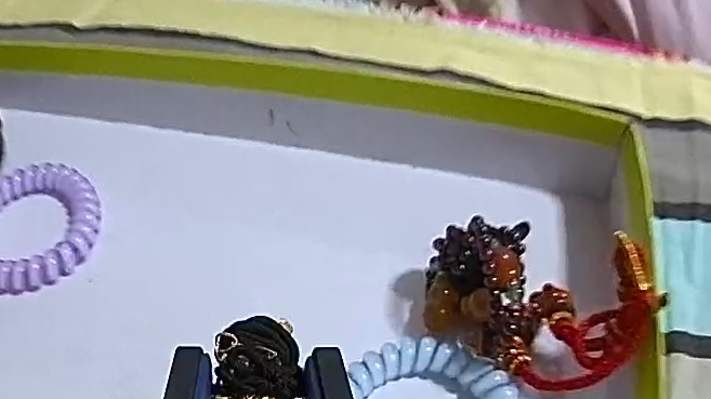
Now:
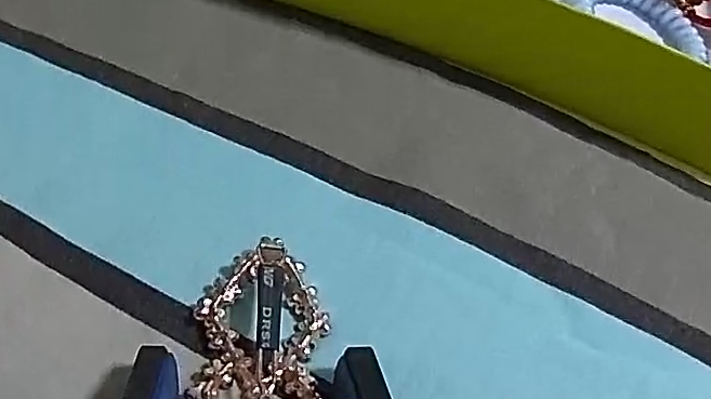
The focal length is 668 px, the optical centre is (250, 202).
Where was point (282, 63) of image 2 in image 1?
out of view
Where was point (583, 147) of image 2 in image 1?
out of view
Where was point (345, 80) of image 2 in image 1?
out of view
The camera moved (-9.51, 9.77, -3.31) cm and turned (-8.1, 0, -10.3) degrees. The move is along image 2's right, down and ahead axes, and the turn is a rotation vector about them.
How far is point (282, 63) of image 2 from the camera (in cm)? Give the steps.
In image 1: out of view, so can't triangulate
Depth by eye ≈ 18.1 cm
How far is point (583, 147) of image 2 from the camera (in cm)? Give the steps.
In image 1: out of view, so can't triangulate
Depth by eye ≈ 16.4 cm
